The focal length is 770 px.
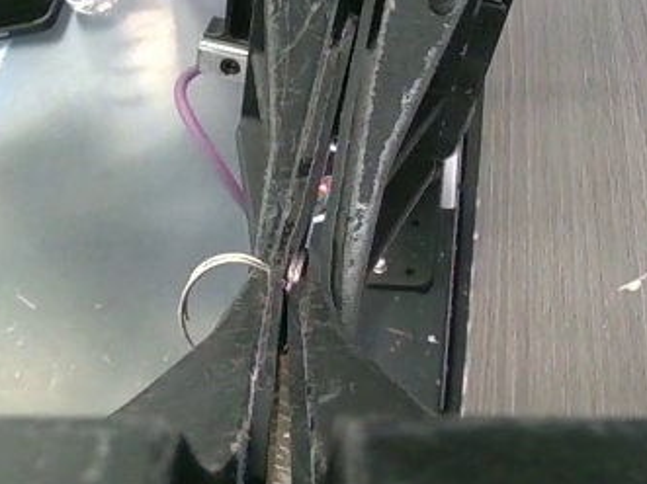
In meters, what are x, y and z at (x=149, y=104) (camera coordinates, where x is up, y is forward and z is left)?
(0.122, 0.666, 0.154)

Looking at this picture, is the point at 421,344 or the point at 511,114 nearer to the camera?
the point at 421,344

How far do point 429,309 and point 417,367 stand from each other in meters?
0.041

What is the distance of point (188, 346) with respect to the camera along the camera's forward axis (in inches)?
20.24

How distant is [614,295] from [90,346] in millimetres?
346

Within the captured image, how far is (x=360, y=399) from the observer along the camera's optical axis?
0.283 ft

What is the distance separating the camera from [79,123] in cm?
66.9

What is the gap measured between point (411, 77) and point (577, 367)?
34.7 cm

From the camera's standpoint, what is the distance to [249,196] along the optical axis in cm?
19.1

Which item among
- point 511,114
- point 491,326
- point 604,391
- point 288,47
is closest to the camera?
point 288,47

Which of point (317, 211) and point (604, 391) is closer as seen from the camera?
point (317, 211)

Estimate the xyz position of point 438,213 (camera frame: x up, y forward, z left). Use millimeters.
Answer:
(20, 532, -79)

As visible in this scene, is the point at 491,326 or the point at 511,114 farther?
the point at 511,114

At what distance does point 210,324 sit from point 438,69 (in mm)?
367

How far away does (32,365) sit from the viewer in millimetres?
529

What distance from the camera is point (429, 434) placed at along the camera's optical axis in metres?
0.035

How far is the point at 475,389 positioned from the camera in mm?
461

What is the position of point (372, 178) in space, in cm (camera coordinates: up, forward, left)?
(1.3, 15.3, -1.0)

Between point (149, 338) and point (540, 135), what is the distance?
31.5cm

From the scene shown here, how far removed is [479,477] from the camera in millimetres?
34

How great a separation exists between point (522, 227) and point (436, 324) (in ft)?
0.306

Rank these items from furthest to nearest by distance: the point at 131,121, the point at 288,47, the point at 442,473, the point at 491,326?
the point at 131,121 → the point at 491,326 → the point at 288,47 → the point at 442,473

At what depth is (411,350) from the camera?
48.2cm
